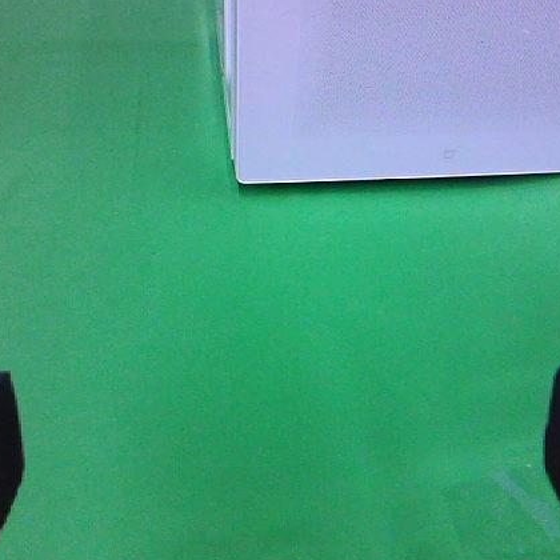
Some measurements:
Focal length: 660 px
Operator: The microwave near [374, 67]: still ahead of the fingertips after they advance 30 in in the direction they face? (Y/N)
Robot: N
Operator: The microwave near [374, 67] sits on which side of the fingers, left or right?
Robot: Measured against the claw, the microwave near [374, 67] lies right.
